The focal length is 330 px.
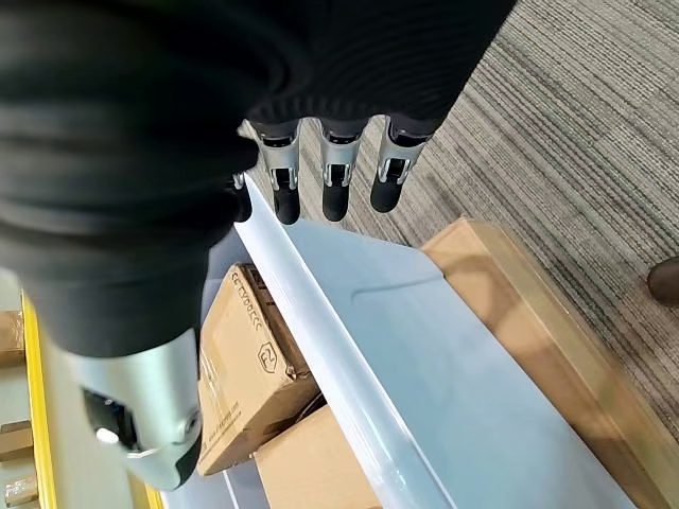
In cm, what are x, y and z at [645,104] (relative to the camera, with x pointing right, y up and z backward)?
(43.5, 22.4, -44.2)

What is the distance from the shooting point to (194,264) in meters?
0.06

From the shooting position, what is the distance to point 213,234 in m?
0.06

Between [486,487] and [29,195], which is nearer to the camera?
[29,195]

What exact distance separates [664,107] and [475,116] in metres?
0.25

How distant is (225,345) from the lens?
1.102 ft

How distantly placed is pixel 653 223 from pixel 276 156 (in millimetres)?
545

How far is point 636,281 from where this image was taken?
17.62 inches

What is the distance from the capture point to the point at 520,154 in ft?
1.77

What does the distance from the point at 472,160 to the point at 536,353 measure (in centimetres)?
36.9

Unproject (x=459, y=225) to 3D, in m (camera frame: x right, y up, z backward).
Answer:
(0.168, 0.056, -0.413)

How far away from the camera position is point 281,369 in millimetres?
267

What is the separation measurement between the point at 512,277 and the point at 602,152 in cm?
26.9

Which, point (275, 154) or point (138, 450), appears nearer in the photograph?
point (138, 450)

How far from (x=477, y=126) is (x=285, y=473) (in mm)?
603

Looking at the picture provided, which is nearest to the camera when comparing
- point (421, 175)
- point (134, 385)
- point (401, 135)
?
point (134, 385)

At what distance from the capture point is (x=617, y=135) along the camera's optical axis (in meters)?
0.46

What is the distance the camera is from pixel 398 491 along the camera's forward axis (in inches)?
4.92

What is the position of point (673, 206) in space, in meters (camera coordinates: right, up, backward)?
(0.452, 0.083, -0.425)

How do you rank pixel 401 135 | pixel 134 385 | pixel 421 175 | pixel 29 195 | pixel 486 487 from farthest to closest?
pixel 421 175 → pixel 486 487 → pixel 401 135 → pixel 134 385 → pixel 29 195

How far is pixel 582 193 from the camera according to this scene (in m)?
0.49

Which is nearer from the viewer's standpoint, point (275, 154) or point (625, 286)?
point (275, 154)

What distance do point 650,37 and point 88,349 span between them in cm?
70.0
